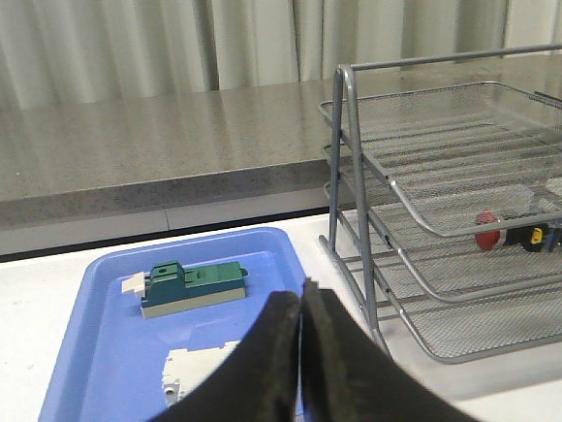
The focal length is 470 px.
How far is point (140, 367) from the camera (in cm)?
48.3
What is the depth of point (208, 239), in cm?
65.1
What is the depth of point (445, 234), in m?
0.370
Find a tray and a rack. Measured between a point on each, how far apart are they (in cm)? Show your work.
Tray: pixel (86, 389), depth ≈ 45.7 cm
Rack: pixel (453, 175), depth ≈ 47.3 cm
Difference in the image plane ≈ 41.1 cm
Depth difference = 47.3 - 45.7 = 1.6 cm
Straight-line distance = √(difference in the image plane² + depth difference²) = √(41.1² + 1.6²) = 41.1 cm
